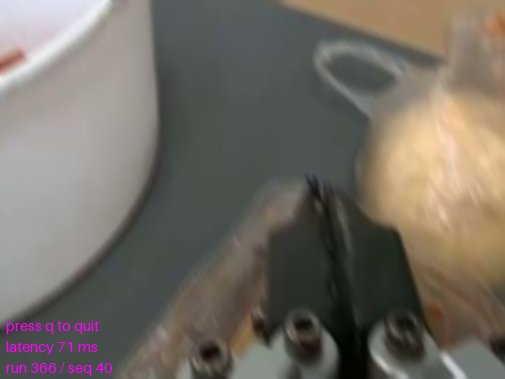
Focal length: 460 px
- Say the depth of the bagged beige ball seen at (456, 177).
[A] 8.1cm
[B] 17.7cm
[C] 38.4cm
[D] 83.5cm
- B
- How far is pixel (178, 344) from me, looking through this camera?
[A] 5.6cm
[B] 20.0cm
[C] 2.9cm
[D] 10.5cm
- B
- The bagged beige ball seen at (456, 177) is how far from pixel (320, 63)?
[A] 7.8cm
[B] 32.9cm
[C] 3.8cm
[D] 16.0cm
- D
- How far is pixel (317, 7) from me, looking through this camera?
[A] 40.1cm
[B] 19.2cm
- A
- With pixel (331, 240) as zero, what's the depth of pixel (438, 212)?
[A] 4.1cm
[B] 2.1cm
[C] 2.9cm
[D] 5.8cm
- D
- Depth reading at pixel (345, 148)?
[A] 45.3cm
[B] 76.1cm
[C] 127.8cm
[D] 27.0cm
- D
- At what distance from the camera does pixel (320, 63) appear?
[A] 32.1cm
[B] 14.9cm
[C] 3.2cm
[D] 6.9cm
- A
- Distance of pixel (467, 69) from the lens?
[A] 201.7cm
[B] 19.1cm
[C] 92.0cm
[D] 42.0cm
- B
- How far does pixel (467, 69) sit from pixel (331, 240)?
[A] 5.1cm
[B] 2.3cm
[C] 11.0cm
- C
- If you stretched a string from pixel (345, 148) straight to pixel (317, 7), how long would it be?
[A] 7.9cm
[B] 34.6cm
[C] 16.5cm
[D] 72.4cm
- C
